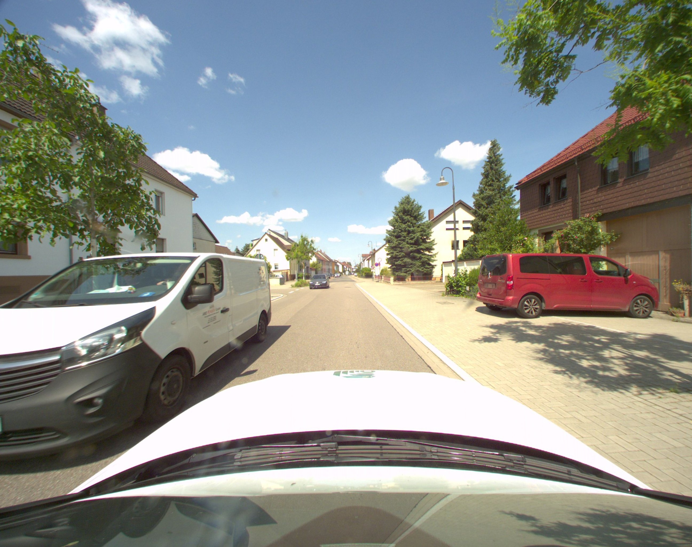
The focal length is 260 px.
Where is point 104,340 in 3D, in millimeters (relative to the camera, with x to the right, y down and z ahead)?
(-2478, 685, 2607)

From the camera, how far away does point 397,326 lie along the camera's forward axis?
7.47 meters

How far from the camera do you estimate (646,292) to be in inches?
295

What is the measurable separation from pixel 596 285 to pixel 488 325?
3629 mm

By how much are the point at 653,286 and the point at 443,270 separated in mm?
22139

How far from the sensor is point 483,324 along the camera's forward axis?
702 cm

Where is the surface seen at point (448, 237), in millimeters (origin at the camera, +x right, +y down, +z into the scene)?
(13656, -4731, 36219)

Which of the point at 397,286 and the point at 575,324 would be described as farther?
the point at 397,286

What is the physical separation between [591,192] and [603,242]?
6.91ft

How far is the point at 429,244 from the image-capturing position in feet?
101

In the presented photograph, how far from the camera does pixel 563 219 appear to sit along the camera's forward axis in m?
11.9

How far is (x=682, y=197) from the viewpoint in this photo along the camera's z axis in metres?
7.78

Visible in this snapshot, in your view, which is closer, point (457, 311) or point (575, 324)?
point (575, 324)

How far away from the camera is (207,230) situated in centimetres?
4002

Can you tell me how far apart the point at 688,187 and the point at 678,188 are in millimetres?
230

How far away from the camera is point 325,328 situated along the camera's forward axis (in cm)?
731

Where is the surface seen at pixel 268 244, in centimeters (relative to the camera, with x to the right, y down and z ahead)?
(-1703, -563, 5389)

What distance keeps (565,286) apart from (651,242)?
4600 millimetres

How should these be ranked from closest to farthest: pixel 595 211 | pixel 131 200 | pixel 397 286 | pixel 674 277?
pixel 131 200 < pixel 674 277 < pixel 595 211 < pixel 397 286

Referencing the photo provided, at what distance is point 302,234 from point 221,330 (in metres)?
32.1

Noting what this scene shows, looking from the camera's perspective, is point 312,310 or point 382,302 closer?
point 312,310

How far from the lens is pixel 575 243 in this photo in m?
10.8

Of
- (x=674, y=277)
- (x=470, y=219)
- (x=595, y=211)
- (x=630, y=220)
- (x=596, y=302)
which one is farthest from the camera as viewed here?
(x=470, y=219)
